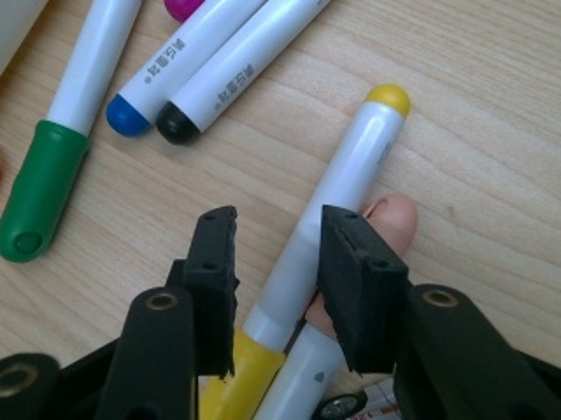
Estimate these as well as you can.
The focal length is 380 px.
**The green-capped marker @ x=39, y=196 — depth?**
11.7 cm

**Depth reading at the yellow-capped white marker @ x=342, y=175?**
11.9 cm

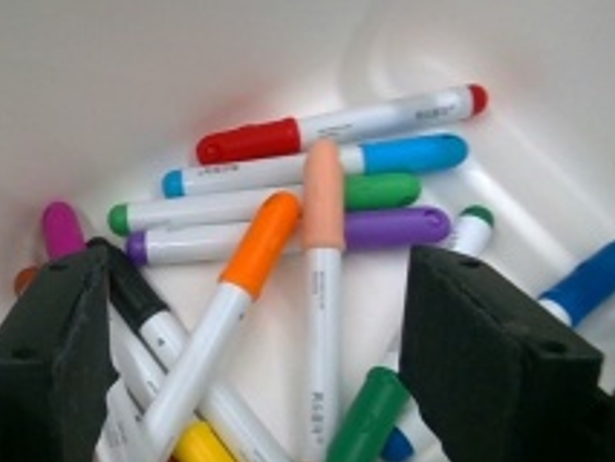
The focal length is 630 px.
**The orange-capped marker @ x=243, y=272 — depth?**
24.3 cm

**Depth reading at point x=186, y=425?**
22.7 cm

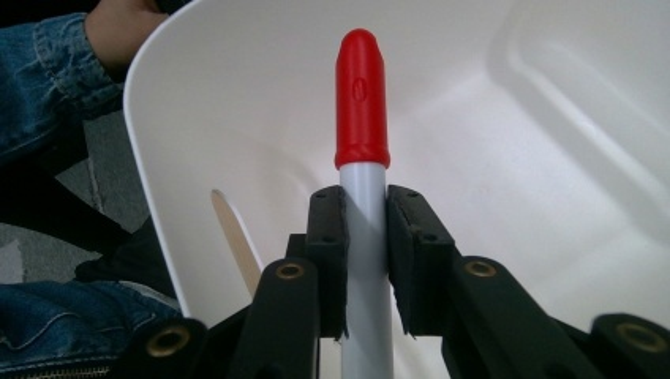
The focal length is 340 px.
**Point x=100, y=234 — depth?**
46.4 cm

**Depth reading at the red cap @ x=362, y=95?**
9.7 cm

